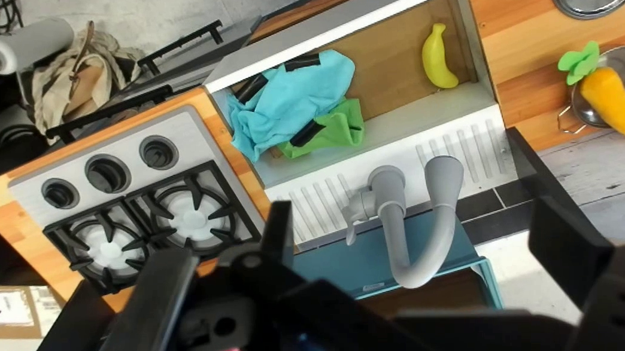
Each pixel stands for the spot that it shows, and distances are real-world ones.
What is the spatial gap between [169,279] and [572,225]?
11.6 centimetres

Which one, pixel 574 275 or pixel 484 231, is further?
pixel 484 231

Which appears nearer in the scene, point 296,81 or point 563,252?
point 563,252

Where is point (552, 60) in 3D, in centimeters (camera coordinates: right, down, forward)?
(27.3, -13.1, 48.1)

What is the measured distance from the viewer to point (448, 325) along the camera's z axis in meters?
0.092

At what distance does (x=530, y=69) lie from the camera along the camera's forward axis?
19.29 inches

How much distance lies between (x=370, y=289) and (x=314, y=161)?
0.211 meters

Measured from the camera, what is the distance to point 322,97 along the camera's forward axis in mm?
582

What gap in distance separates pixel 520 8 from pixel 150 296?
0.487 m

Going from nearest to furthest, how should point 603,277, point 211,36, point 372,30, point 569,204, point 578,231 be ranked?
point 603,277
point 578,231
point 569,204
point 372,30
point 211,36

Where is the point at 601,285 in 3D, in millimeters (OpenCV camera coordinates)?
(62, 24, 92)

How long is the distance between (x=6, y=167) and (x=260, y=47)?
0.875 metres

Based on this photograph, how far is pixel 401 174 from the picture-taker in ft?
1.917

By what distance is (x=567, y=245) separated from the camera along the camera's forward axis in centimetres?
13.2

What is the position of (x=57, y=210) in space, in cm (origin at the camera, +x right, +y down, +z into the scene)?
(-34.7, 4.7, 62.4)

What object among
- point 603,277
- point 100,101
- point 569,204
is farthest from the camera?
point 100,101

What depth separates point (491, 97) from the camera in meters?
0.545

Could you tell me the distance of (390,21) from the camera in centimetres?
56.5

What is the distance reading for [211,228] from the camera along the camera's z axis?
629mm

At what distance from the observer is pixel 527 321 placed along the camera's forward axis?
92 millimetres

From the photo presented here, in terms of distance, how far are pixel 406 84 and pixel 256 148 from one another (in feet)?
0.757

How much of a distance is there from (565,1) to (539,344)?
0.474 meters

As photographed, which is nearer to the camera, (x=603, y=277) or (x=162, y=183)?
(x=603, y=277)
